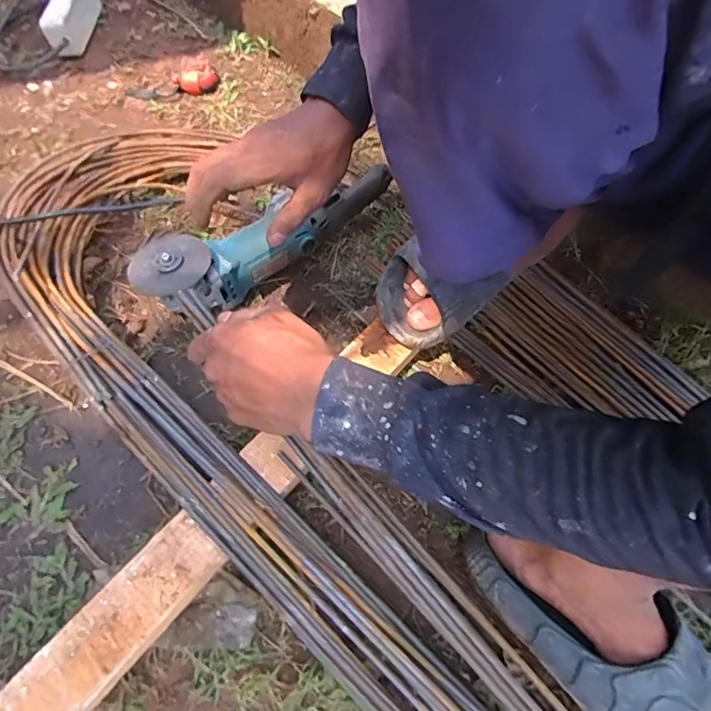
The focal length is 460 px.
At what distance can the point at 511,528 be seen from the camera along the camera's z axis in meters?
0.269

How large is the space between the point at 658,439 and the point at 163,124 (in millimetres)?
741

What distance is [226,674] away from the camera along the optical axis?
39.8 centimetres

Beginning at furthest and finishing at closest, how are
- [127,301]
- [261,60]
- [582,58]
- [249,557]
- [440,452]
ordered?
[261,60] > [127,301] > [249,557] > [440,452] > [582,58]

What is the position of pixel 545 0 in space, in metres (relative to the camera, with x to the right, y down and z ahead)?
(0.052, -0.096, 0.121)

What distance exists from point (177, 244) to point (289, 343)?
23.3cm

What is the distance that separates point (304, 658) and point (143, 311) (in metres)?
0.396

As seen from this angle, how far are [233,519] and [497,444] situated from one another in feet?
0.856

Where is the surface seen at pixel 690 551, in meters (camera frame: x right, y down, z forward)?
(0.154, 0.089, 0.216)

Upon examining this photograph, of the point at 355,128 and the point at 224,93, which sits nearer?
the point at 355,128

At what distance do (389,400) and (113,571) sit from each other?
0.325 meters

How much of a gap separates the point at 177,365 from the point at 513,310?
0.389 m

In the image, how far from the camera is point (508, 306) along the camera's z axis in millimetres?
541

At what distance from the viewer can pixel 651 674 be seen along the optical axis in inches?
13.04

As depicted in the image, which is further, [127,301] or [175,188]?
[175,188]

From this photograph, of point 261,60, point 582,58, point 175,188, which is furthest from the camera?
point 261,60

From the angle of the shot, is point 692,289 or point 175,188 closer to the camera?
point 692,289

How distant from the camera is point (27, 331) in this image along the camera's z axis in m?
0.525

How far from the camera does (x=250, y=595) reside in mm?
408

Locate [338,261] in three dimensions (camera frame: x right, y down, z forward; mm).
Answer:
(-22, -122, 591)

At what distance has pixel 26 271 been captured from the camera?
47.3 cm

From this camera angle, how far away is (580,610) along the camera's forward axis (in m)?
0.357

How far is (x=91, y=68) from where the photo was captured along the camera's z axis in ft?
2.418
